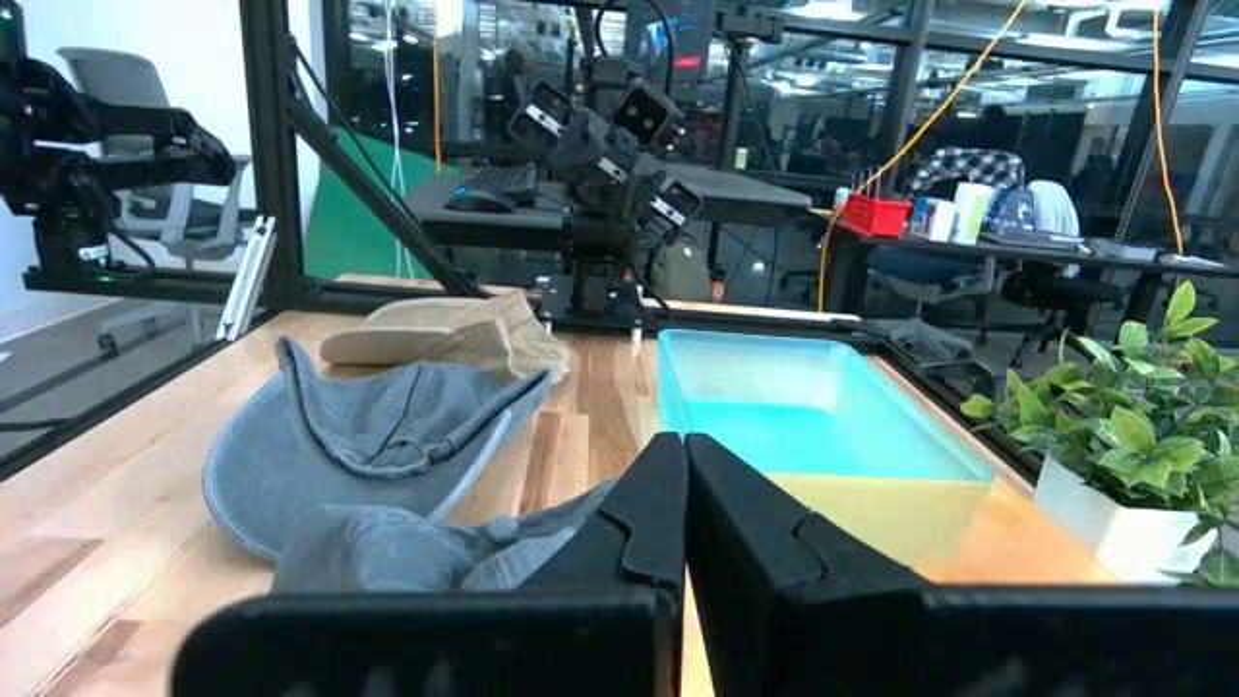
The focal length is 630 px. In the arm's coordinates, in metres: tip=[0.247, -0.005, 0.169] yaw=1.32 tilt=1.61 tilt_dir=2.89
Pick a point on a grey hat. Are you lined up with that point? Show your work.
Grey hat: at (362, 548)
Where the gripper would land if lowered vertically: below the image
Gap right in the image ~ -0.110 m
Gap up in the image ~ 0.122 m
Image right, in the arm's axes = (cos(yaw), sin(yaw)) = (cos(1.32), sin(1.32)) = (0.248, 0.969)
Image up, in the arm's axes = (-sin(yaw), cos(yaw)) = (-0.969, 0.248)
Move = gap right * image right + gap up * image up = -0.110 * (0.248, 0.969) + 0.122 * (-0.969, 0.248) = (-0.145, -0.076) m
Goal = tip + move = (0.247, -0.005) + (-0.145, -0.076) = (0.102, -0.081) m
Distance to move = sqrt((-0.145)**2 + (-0.076)**2) = 0.164 m
Lined up (within 0.02 m)? 0.164 >= 0.02, so no
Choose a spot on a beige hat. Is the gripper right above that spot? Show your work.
Beige hat: at (479, 332)
Where the gripper would land if lowered vertically: below the image
Gap right in the image ~ -0.125 m
Gap up in the image ~ 0.411 m
Image right, in the arm's axes = (cos(yaw), sin(yaw)) = (cos(1.32), sin(1.32)) = (0.248, 0.969)
Image up, in the arm's axes = (-sin(yaw), cos(yaw)) = (-0.969, 0.248)
Move = gap right * image right + gap up * image up = -0.125 * (0.248, 0.969) + 0.411 * (-0.969, 0.248) = (-0.429, -0.019) m
Goal = tip + move = (0.247, -0.005) + (-0.429, -0.019) = (-0.182, -0.024) m
Distance to move = sqrt((-0.429)**2 + (-0.019)**2) = 0.429 m
Lined up (within 0.02 m)? 0.429 >= 0.02, so no
